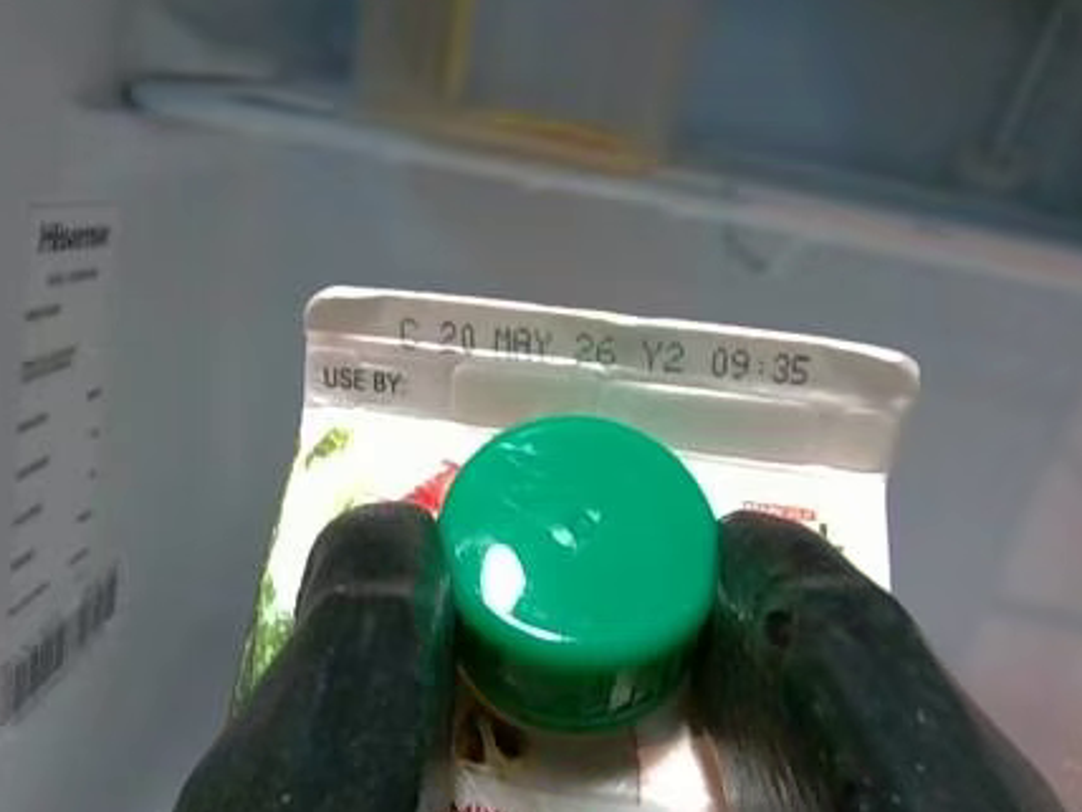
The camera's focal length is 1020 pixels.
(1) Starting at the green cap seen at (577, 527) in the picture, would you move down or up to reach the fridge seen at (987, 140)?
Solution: up
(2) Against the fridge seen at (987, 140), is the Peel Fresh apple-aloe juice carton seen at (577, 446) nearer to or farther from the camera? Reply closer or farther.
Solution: closer
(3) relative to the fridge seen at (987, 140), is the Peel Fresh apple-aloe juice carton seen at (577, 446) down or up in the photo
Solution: down
